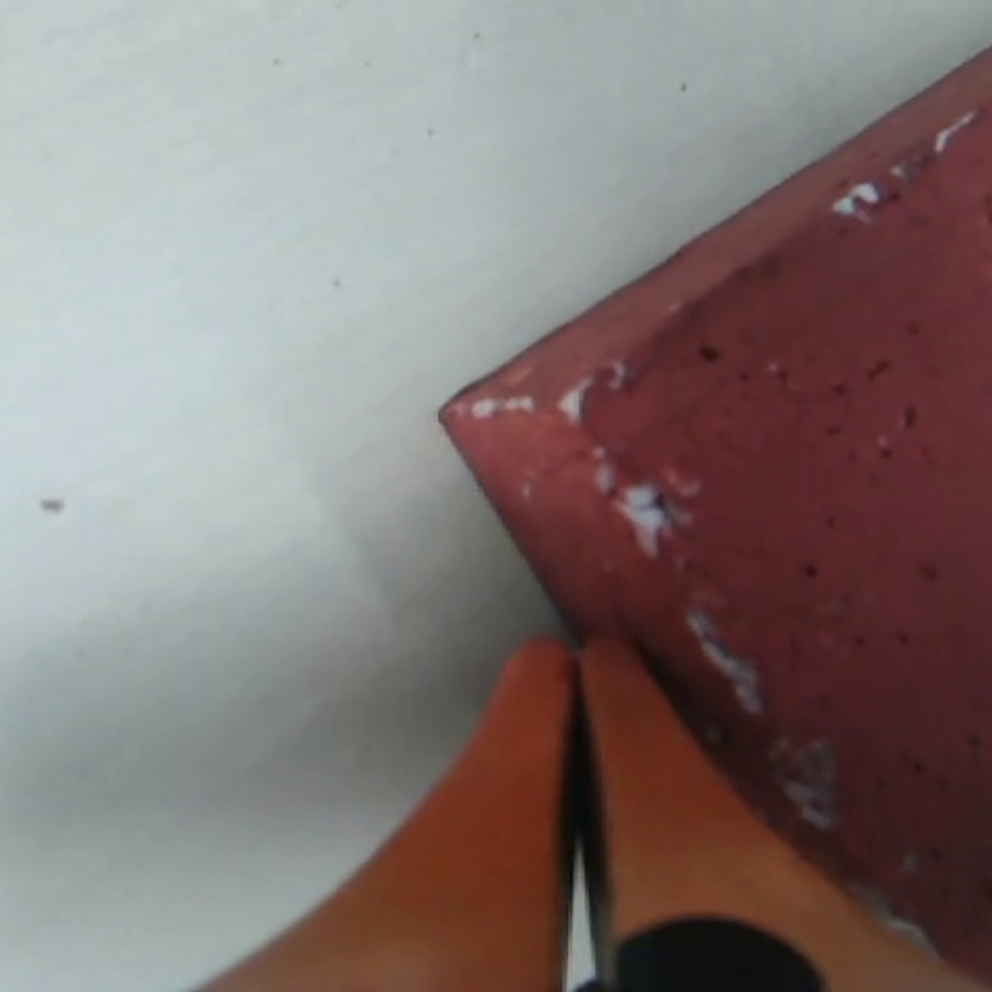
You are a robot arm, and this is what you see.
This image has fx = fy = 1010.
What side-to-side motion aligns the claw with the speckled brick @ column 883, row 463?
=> right by 0.031 meters
